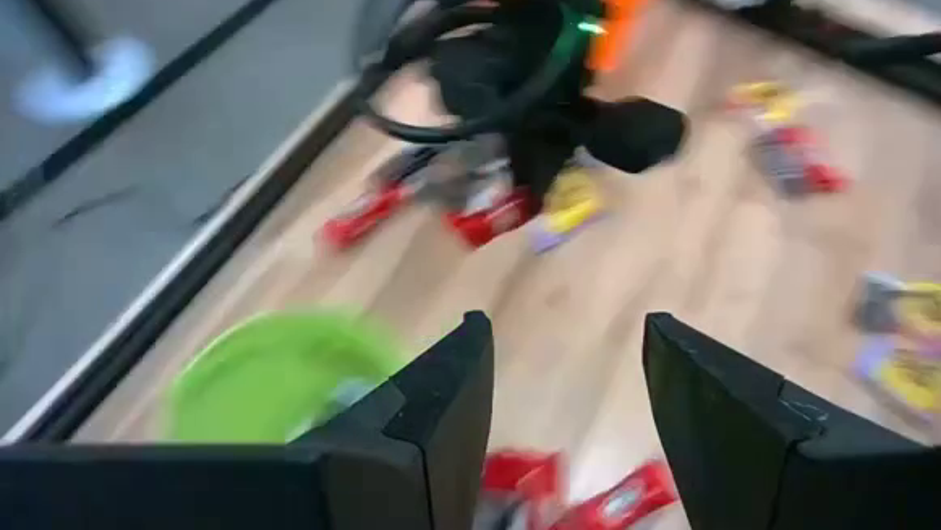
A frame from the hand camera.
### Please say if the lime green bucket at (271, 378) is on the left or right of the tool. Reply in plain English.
The side of the gripper that the lime green bucket at (271, 378) is on is the left.

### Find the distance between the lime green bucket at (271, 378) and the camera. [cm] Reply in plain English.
Seen from the camera, the lime green bucket at (271, 378) lies at a depth of 38.1 centimetres.

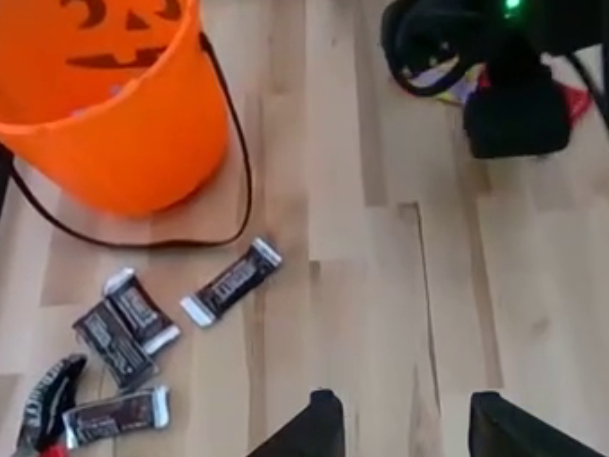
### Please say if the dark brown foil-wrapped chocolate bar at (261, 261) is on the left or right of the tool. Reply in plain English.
The side of the gripper that the dark brown foil-wrapped chocolate bar at (261, 261) is on is the left.

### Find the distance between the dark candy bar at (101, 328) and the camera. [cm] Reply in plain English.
Seen from the camera, the dark candy bar at (101, 328) lies at a depth of 43.6 centimetres.

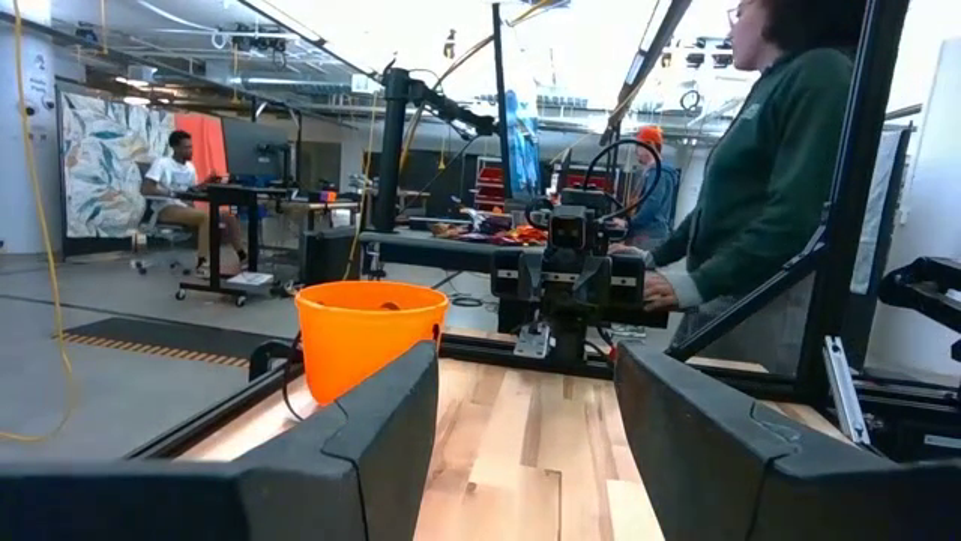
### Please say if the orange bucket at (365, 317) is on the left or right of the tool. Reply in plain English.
The side of the gripper that the orange bucket at (365, 317) is on is the left.

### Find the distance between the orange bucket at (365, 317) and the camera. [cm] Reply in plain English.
Seen from the camera, the orange bucket at (365, 317) lies at a depth of 51.4 centimetres.

